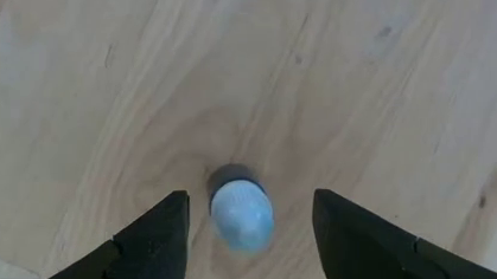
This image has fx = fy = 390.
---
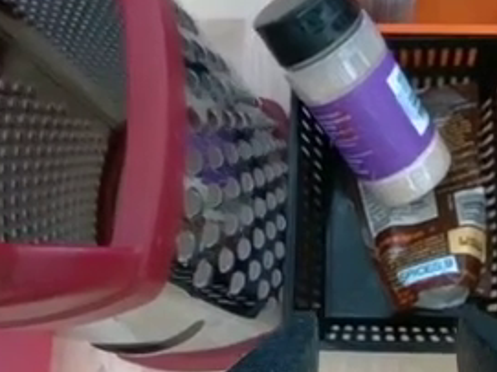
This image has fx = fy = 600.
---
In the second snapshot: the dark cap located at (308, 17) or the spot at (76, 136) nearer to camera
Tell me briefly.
the dark cap located at (308, 17)

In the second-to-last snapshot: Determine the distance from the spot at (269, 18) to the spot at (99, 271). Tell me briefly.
Roughly 4.0 inches.

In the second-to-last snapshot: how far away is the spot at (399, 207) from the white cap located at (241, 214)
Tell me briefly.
Around 2.8 inches.

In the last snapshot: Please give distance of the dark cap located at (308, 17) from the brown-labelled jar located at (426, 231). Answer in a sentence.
It's about 4.7 inches.

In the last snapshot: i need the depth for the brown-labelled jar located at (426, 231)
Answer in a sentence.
It's about 11.4 inches away.

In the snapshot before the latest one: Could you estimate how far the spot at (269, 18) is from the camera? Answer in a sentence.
The spot at (269, 18) sits about 5.3 inches away.

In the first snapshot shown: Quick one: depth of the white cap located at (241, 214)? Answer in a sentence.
That's 4.4 inches.

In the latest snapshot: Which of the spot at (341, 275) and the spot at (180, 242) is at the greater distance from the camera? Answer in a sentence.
I think the spot at (341, 275).

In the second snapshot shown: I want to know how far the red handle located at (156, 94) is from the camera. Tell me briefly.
Close to 6.1 inches.

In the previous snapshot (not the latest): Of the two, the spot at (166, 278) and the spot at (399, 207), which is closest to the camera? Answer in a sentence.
Pretty sure it's the spot at (166, 278).

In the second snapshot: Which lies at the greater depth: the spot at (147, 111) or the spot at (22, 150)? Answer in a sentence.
That would be the spot at (22, 150).

